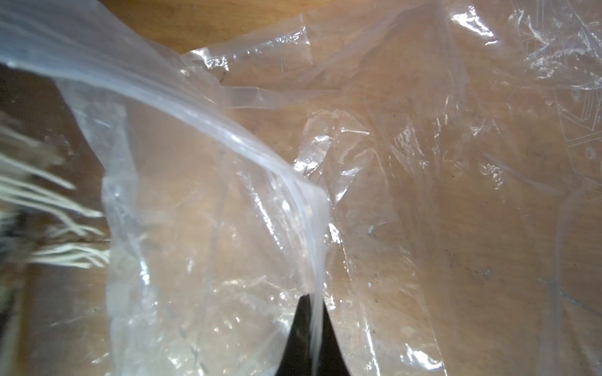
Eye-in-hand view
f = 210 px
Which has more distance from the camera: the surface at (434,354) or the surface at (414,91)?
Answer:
the surface at (414,91)
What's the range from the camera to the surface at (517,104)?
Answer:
approx. 0.225 m
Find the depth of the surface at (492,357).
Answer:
approx. 0.178 m
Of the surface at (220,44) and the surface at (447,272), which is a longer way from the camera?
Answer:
the surface at (220,44)
